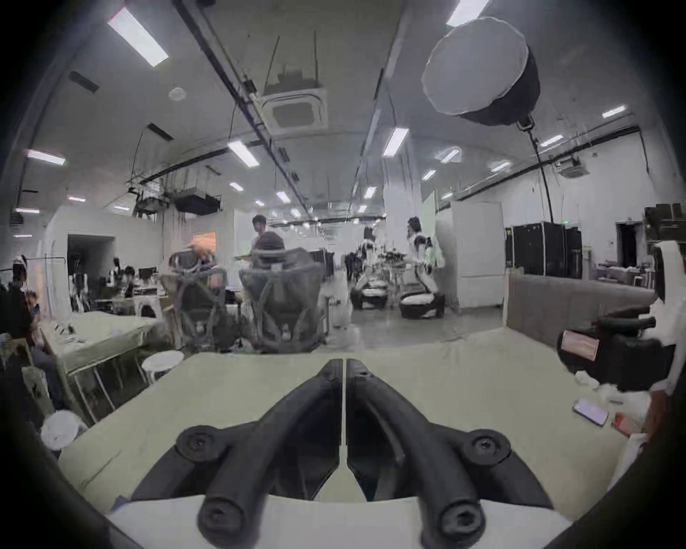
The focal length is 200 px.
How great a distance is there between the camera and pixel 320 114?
249.5cm

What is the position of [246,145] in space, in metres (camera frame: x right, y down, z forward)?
(-2.096, -2.793, 3.477)

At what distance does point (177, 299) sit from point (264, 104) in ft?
8.93

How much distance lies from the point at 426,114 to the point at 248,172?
19.282 ft

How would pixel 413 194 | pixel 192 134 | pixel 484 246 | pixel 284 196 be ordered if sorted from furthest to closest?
pixel 284 196
pixel 413 194
pixel 192 134
pixel 484 246

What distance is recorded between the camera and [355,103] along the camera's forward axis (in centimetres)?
376.3

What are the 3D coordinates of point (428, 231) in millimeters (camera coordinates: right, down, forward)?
(1664, -865, 3704)

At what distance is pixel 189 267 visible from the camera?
108.1cm

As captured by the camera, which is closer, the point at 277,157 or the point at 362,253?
the point at 362,253

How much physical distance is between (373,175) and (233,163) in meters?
4.88

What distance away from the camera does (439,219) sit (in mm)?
3405

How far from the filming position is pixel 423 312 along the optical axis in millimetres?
2802

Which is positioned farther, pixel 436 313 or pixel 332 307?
pixel 332 307

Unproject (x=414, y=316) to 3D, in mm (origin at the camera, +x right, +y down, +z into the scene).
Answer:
(1052, 613, 2857)

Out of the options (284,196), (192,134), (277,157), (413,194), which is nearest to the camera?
(192,134)

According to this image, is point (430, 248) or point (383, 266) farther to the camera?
point (383, 266)

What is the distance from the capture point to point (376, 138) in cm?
538.9

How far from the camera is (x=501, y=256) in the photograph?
270.5cm

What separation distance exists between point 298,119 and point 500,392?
374.4 centimetres

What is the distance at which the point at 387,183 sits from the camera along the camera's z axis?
18.812 feet

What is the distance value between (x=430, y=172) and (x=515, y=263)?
15.075ft

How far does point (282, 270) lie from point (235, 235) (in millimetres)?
6164

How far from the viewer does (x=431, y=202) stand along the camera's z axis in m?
3.45
